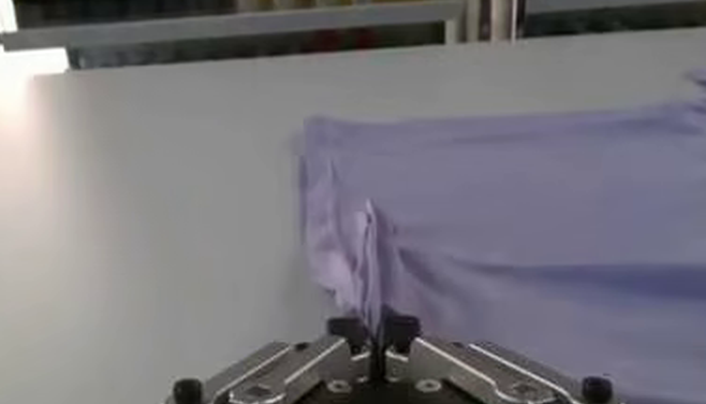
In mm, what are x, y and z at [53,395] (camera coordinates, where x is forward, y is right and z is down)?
(270, -132, 85)

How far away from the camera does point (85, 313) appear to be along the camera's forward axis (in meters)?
0.32

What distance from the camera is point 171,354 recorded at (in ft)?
0.95

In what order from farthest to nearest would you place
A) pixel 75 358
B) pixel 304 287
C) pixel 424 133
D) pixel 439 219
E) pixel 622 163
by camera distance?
pixel 424 133 → pixel 622 163 → pixel 439 219 → pixel 304 287 → pixel 75 358

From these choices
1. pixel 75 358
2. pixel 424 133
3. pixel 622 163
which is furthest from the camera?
pixel 424 133

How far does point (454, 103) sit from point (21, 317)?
0.36m

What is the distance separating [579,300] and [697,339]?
51 mm

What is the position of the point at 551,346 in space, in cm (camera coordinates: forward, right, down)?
(28.0, 8.8, 6.4)

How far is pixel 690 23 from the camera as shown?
1.40m

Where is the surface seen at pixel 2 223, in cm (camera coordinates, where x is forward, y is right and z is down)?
(39.5, -22.9, 1.4)

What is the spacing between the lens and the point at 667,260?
323 mm

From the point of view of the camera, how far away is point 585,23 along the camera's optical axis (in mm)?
1375

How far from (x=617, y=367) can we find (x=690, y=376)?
1.23 inches

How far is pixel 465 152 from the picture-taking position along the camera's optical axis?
0.44 metres

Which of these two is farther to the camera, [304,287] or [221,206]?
[221,206]

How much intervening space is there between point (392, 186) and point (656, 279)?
0.17m

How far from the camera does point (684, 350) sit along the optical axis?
0.28m

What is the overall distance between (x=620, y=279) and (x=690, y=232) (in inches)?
2.82

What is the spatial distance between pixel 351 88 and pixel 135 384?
355mm

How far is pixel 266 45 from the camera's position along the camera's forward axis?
4.568ft

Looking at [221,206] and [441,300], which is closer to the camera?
[441,300]

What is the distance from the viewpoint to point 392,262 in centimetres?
31.8
